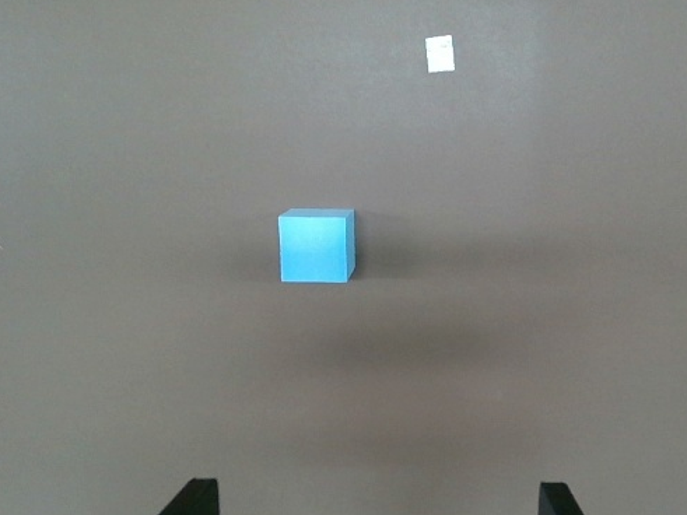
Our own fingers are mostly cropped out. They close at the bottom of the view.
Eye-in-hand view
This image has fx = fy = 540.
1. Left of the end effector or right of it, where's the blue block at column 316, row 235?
Hmm, left.
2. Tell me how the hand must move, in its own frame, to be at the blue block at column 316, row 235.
The gripper should go 0.078 m left, 0.080 m up and 0.326 m forward.
